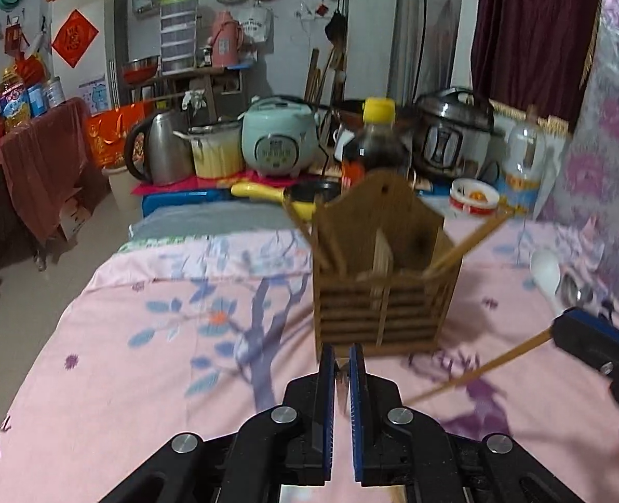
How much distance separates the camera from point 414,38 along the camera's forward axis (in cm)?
175.0

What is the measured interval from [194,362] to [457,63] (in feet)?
4.398

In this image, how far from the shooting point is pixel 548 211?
0.646 metres

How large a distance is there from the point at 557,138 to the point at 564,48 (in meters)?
0.254

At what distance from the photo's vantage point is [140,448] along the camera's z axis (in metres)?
0.235

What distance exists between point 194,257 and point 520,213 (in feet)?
2.378

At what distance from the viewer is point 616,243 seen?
0.444m

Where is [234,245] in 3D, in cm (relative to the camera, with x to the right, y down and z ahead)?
(-13.1, -1.1, 55.2)

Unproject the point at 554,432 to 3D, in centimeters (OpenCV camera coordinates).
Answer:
(25.5, 18.9, 22.1)

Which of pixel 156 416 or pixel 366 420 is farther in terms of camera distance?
pixel 156 416

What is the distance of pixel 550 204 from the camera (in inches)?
24.93

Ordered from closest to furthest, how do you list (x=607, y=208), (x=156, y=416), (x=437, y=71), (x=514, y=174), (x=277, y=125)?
(x=156, y=416), (x=607, y=208), (x=514, y=174), (x=277, y=125), (x=437, y=71)

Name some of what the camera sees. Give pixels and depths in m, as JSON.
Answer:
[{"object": "kettle", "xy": [159, 147], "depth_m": 0.827}, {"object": "soy sauce bottle", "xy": [376, 143], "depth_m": 0.314}, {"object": "white spoon", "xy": [546, 272], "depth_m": 0.448}, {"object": "pink bedsheet", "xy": [143, 386], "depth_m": 0.302}, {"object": "slatted wooden utensil holder", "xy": [381, 303], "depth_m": 0.307}]

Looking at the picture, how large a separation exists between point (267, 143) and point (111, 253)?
1.120 m

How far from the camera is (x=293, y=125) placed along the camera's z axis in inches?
30.98

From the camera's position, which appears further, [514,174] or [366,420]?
[514,174]

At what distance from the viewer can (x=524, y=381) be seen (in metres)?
0.286

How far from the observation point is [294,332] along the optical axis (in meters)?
0.378
